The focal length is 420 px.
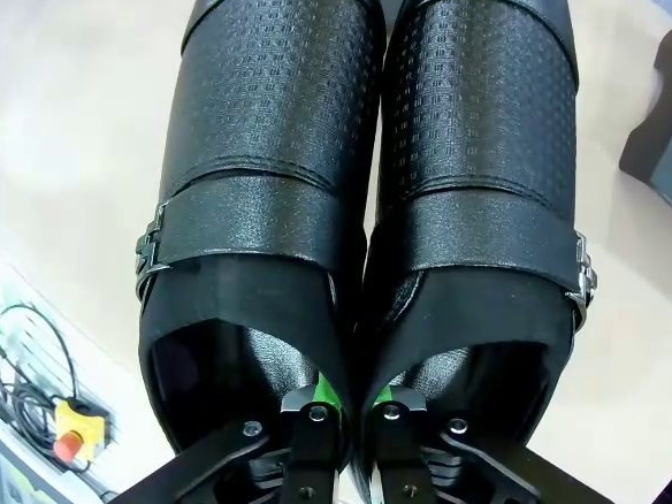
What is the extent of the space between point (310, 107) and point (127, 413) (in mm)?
614

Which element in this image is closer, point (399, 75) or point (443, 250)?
point (443, 250)

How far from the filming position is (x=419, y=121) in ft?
0.400

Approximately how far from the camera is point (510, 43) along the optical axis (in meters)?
0.113

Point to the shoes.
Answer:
[360, 177]

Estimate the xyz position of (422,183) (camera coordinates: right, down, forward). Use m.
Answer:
(0.025, -0.020, 0.117)

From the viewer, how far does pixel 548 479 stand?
0.254ft

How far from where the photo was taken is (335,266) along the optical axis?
0.376 ft

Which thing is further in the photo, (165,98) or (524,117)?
(165,98)

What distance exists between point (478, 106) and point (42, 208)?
0.465 meters

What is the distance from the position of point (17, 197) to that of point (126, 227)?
18.1cm

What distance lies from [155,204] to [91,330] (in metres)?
0.163

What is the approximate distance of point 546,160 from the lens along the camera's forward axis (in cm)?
11.2

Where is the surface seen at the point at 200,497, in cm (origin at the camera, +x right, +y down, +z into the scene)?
(-3.1, 5.7, 8.2)

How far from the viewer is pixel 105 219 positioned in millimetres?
376

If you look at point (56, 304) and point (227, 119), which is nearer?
point (227, 119)

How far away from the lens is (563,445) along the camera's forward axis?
333 millimetres

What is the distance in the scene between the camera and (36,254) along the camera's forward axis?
1.300 feet
